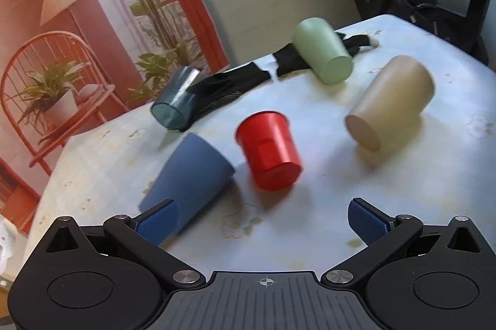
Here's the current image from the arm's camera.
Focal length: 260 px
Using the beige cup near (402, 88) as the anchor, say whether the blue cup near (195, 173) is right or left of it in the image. left
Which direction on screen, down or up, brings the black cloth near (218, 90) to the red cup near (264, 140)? down
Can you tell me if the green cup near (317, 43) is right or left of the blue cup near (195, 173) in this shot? right
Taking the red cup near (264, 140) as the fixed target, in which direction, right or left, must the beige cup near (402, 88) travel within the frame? left
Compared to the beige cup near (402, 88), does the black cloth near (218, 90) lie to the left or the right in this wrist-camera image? left
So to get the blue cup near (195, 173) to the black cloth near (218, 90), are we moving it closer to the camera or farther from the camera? farther
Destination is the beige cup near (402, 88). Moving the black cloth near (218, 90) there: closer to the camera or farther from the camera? closer
